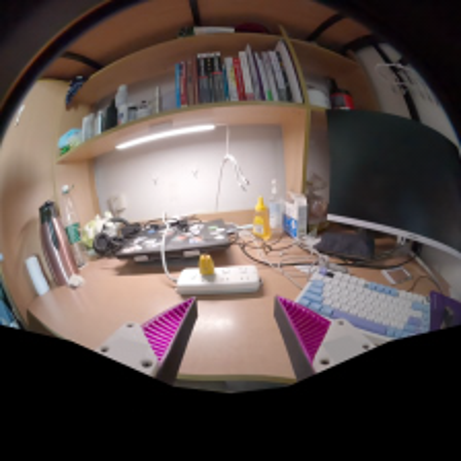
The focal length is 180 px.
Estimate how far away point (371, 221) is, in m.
0.39
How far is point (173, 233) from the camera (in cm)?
59.9
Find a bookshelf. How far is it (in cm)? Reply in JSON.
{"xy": [217, 83], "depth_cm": 43.5}
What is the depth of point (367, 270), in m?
0.37
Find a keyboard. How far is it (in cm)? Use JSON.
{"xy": [375, 303], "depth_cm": 22.1}
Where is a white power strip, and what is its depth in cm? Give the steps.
Position in the image: (219, 280)
Edge pixels: (177, 283), (259, 278)
Size in the image = sqrt((259 - 177)^2 + (283 - 278)^2) = 82 px
Physical size: about 17.8 cm
Distance = focal length * physical size / size in the image = 180 * 17.8 / 82 = 39.1 cm
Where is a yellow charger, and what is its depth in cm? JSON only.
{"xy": [206, 264], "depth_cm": 38.5}
